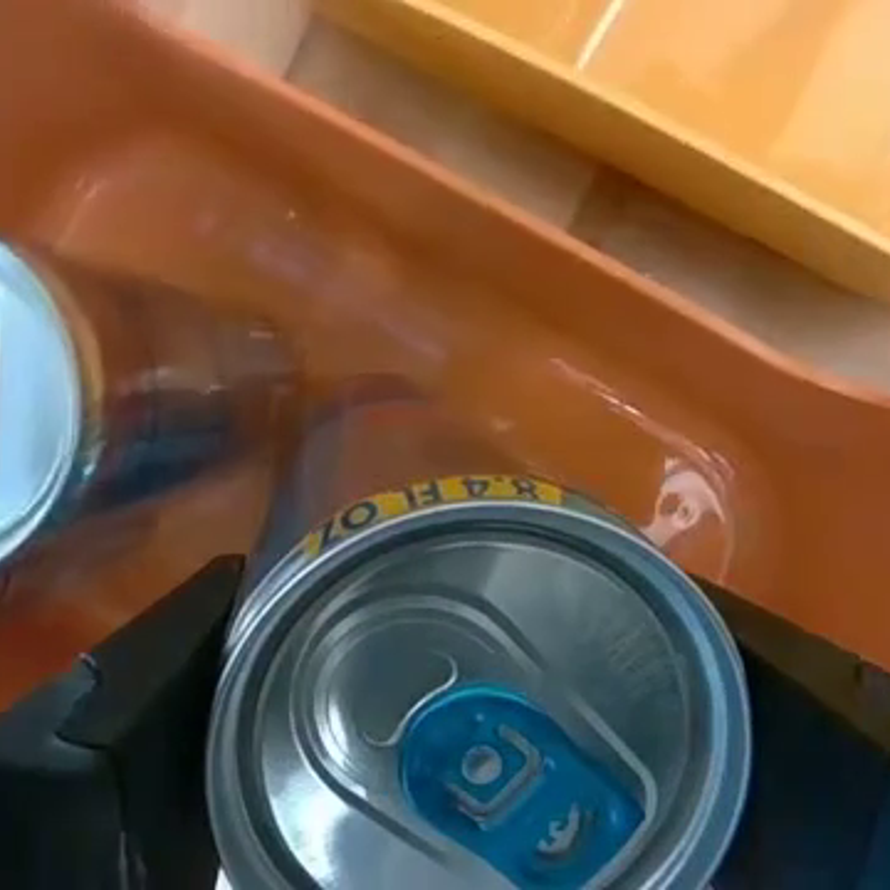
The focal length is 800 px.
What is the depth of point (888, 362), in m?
0.220
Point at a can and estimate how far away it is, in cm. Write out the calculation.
Position in the image: (480, 725)
Opposite edges: (230, 635), (727, 633)
Size in pixels = √((727 - 230)² + (635 - 633)²) = 497 px
True size ≈ 4.7 cm
Distance = focal length × true size / size in pixels = 800 × 4.7 / 497 = 7.6 cm
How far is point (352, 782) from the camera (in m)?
0.078
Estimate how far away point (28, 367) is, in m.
0.112
